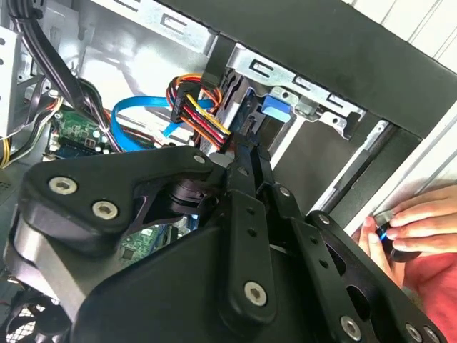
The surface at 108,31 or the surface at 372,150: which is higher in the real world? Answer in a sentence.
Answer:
It's the surface at 372,150.
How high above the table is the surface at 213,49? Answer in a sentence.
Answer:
Its height is 17.1 cm.
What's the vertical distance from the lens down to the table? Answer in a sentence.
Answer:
The camera is at 31.9 cm.
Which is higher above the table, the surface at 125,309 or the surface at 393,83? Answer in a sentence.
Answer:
It's the surface at 125,309.
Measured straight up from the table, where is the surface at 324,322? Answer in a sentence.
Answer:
It's 28.2 cm up.
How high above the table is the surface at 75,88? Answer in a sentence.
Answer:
It's 11.6 cm up.
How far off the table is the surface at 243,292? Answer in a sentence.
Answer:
Its height is 27.9 cm.
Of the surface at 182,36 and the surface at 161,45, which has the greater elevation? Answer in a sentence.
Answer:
The surface at 182,36 is higher.
